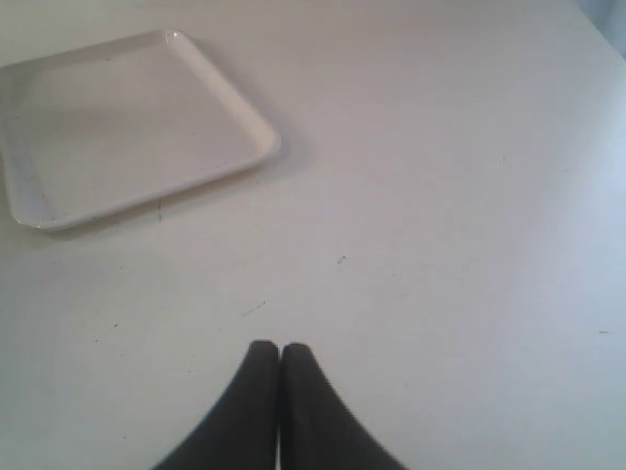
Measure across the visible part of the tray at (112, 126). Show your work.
Actual size ≈ 19.0 cm
Edge pixels: (2, 155), (243, 98)
Apparent size = √((243 - 2)² + (155 - 98)²) = 248 px
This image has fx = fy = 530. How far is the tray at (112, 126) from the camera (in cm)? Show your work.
Distance = focal length · actual size / apparent size = 530 · 19.0 / 248 = 40.6 cm
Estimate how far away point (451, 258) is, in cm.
30.7
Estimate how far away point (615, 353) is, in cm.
25.6
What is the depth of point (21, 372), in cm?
26.8
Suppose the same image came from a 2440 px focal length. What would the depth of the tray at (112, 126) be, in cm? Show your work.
Distance = focal length · actual size / apparent size = 2440 · 19.0 / 248 = 186.9 cm
